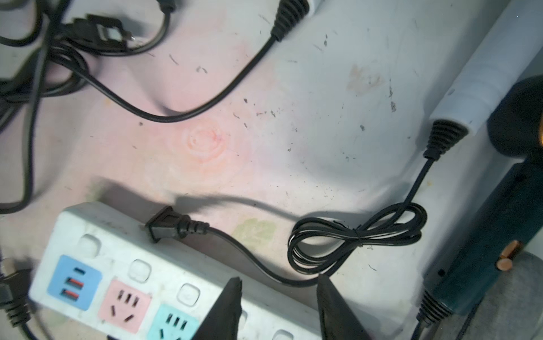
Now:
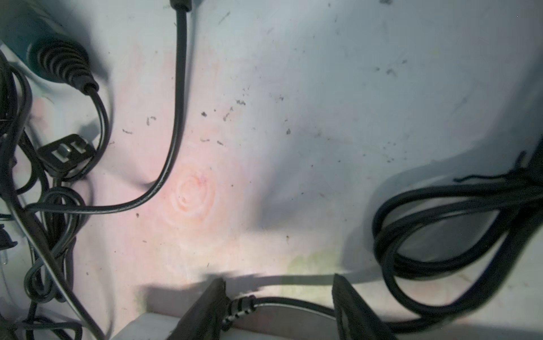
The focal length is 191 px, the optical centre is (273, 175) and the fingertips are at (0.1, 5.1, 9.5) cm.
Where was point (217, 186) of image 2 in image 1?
[226, 149]
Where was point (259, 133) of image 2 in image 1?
[273, 138]
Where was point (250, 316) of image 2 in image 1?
[200, 238]
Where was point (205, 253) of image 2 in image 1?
[189, 185]
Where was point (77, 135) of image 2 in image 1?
[121, 22]
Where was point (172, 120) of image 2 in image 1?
[222, 87]
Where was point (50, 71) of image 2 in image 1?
out of view
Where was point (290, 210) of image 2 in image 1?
[265, 191]
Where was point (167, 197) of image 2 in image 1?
[180, 130]
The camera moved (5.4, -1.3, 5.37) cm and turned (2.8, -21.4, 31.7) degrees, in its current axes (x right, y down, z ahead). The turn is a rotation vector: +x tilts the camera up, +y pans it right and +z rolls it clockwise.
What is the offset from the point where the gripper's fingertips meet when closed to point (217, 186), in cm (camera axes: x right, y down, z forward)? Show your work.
Same point in image 1: (226, 149)
Lens distortion: small
With the camera's turn undone = (226, 149) rotated by (-2.8, 21.4, -31.7) degrees = (291, 167)
Parallax in x = 291 − 217 = 74 px
Pixels from centre = 291 − 273 = 18 px
Depth = (focal length × move right − pixels from centre × move ahead) / parallax = (191 × 5.4 − 18 × 5.37) / 74 = (1031.4 − 96.66) / 74 = 934.74 / 74 = 12.6 cm
Right of the camera = (x − centre x) × depth / focal length = (217 − 273) × 12.6 / 191 = -3.7 cm
Down from the camera = (y − centre y) × depth / focal length = (186 − 175) × 12.6 / 191 = 0.7 cm
From the fingertips = (right, down, depth) − fingertips = (-3.7, 0.7, 12.6) − (0.1, 5.1, 9.5) = (-3.8, -4.4, 3.1) cm
Is that point where the fingertips would close? no
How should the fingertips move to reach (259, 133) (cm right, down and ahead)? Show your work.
Same point in image 1: (273, 138)
Lens distortion: small
With the camera's turn undone = (273, 138) rotated by (-2.8, 21.4, -31.7) degrees = (325, 131)
Parallax in x = 325 − 259 = 66 px
Pixels from centre = 325 − 273 = 52 px
Depth = (focal length × move right − pixels from centre × move ahead) / parallax = (191 × 5.4 − 52 × 5.37) / 66 = (1031.4 − 279.24) / 66 = 752.16 / 66 = 11.4 cm
Right of the camera ≈ -0.8 cm
Down from the camera ≈ -2.3 cm
From the fingertips = (right, down, depth) − fingertips = (-0.8, -2.3, 11.4) − (0.1, 5.1, 9.5) = (-0.9, -7.4, 1.9) cm
Is that point where the fingertips would close? no
